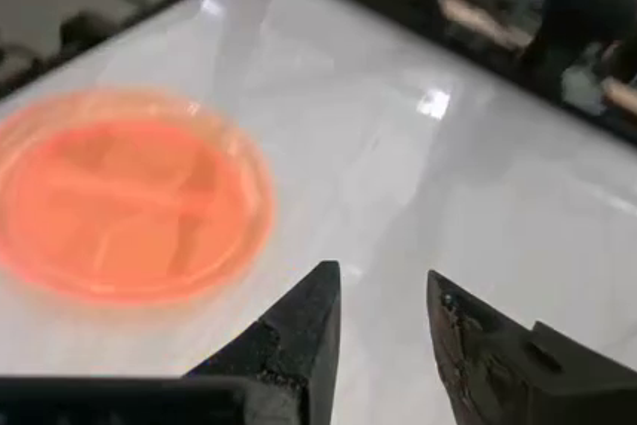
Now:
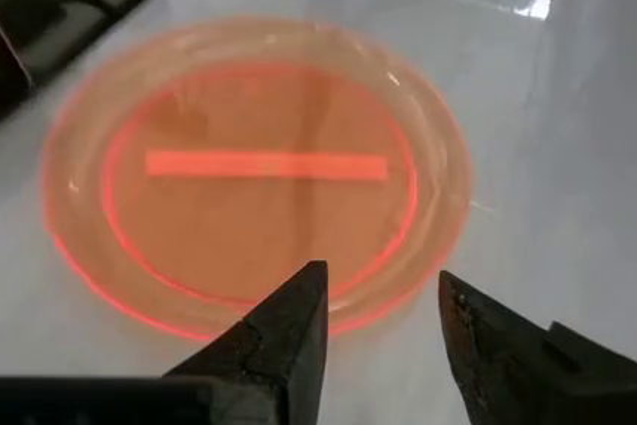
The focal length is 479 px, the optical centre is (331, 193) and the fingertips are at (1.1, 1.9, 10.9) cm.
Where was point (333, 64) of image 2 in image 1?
[198, 133]
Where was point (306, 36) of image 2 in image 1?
[185, 110]
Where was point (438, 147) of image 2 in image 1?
[254, 200]
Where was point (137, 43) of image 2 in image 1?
[60, 92]
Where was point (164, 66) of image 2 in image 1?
[77, 113]
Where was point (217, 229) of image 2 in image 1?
[97, 233]
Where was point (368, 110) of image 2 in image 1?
[215, 169]
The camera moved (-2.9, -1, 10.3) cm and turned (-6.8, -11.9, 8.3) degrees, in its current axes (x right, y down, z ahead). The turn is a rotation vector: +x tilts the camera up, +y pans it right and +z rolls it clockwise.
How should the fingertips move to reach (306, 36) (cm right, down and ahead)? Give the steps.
Same point in image 1: (185, 110)
Lens distortion: small
Without the rotation = (185, 110) rotated by (6.8, 11.9, -8.3) degrees = (272, 70)
Shift in x = 272 − 306 = -34 px
Pixels from centre = 272 − 331 = -59 px
Depth = (focal length × move right − pixels from centre × move ahead) ÷ shift = (479 × (-2.9) − (-59) × 10.3) ÷ (-34) = (-1389.1 − (-607.7)) ÷ (-34) = -781.4 ÷ (-34) = 23.0 cm
Right of the camera = (x − centre x) × depth ÷ focal length = (306 − 331) × 23.0 ÷ 479 = -1.2 cm
Down from the camera = (y − centre y) × depth ÷ focal length = (36 − 193) × 23.0 ÷ 479 = -7.5 cm
From the fingertips = (right, down, depth) − fingertips = (-1.2, -7.5, 23.0) − (1.1, 1.9, 10.9) = (-2.3, -9.4, 12.1) cm
Between the fingers? no
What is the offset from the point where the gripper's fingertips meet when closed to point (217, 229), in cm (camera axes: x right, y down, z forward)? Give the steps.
Same point in image 1: (97, 233)
Lens distortion: small
Without the rotation = (97, 233) rotated by (6.8, 11.9, -8.3) degrees = (215, 199)
Shift in y = 199 − 229 = -30 px
Pixels from centre = 199 − 193 = 6 px
Depth = (focal length × move down − pixels from centre × move ahead) ÷ shift = (479 × (-1) − 6 × 10.3) ÷ (-30) = (-479 − 61.8) ÷ (-30) = -540.8 ÷ (-30) = 18.0 cm
Right of the camera = (x − centre x) × depth ÷ focal length = (217 − 331) × 18.0 ÷ 479 = -4.3 cm
Down from the camera = (y − centre y) × depth ÷ focal length = (229 − 193) × 18.0 ÷ 479 = 1.4 cm
From the fingertips = (right, down, depth) − fingertips = (-4.3, 1.4, 18.0) − (1.1, 1.9, 10.9) = (-5.4, -0.5, 7.1) cm
Between the fingers? no
